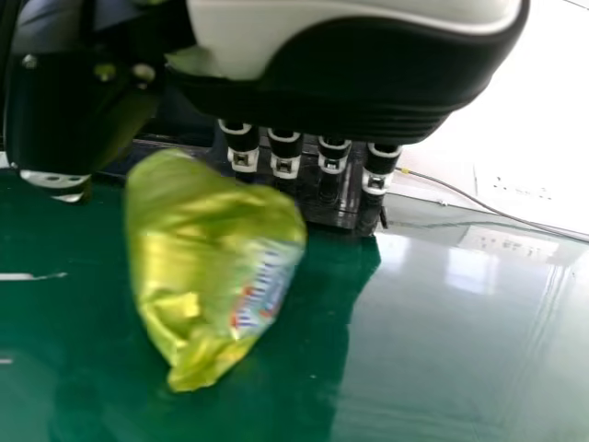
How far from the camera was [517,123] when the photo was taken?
0.651 metres

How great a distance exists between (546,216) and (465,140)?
0.243m

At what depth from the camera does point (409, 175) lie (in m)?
0.687

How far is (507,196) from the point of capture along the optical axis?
66.3 cm

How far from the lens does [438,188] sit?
67.6cm

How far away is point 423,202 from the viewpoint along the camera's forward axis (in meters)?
0.672

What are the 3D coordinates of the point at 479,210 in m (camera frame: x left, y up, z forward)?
(-0.329, 0.011, 0.665)

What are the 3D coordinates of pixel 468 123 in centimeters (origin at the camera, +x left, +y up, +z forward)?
(-31.6, 19.5, 67.4)

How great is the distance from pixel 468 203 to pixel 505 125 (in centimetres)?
19.1

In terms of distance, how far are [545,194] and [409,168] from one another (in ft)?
1.012

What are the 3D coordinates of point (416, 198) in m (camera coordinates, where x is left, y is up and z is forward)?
(-0.197, 0.036, 0.681)

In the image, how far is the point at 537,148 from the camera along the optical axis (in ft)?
2.123

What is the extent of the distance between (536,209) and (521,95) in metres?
0.248

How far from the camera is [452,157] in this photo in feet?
2.240

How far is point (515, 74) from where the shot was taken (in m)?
0.637

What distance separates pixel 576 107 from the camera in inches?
24.08

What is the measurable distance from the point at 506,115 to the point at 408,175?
0.256 metres
